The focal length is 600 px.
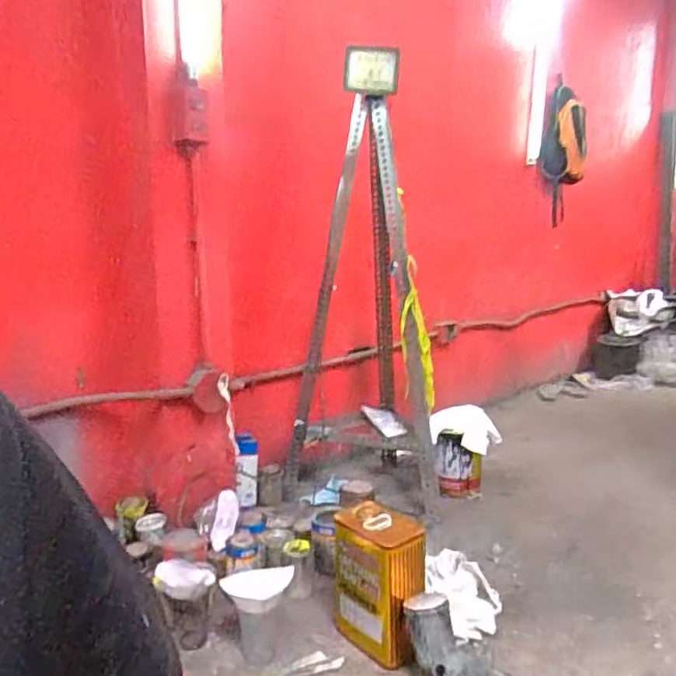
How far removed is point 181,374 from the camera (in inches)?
56.81

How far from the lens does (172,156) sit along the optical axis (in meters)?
1.345

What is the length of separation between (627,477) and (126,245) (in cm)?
165.3

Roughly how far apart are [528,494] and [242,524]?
94.2 cm

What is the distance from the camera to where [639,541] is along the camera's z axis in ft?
5.003

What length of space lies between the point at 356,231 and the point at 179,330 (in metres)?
0.651

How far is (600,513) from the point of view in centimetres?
169.9

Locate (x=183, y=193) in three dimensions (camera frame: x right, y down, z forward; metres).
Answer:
(-0.356, -0.333, 1.393)

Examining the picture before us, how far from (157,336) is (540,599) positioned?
1.054 meters

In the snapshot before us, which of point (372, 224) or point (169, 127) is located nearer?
point (169, 127)

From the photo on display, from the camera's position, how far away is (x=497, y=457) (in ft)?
7.301

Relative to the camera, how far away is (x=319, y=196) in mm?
1845

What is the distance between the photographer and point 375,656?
111.3 centimetres

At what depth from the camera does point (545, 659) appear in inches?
43.51

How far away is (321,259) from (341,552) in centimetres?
104.3

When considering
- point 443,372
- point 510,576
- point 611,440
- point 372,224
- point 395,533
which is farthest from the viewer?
point 443,372

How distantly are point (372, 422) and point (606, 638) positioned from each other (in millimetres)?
849

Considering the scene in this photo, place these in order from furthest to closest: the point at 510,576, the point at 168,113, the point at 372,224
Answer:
the point at 372,224
the point at 510,576
the point at 168,113

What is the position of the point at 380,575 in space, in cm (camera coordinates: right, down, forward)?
(7.6, 42.5, 108.1)

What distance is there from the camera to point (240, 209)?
78.49 inches

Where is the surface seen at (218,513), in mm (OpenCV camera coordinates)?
(-282, 415, 1430)

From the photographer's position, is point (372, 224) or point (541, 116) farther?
point (541, 116)

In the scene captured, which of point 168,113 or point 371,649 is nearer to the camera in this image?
point 371,649
